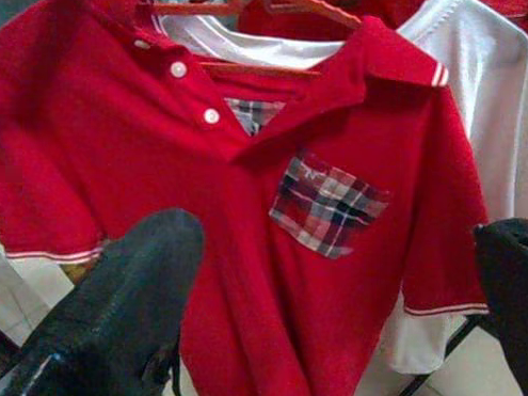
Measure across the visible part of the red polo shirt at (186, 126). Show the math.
Real size: about 40.2 cm
Opposite edges: (37, 4), (395, 299)
Apparent size = sqrt((395 - 37)^2 + (299 - 4)^2) = 464 px
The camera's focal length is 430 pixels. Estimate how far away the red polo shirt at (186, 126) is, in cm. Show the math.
Distance = focal length * real size / apparent size = 430 * 40.2 / 464 = 37.3 cm
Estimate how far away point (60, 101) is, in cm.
33.9
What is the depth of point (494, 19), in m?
0.339
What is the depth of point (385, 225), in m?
0.383
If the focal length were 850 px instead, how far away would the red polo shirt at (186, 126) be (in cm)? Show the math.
Distance = focal length * real size / apparent size = 850 * 40.2 / 464 = 73.6 cm
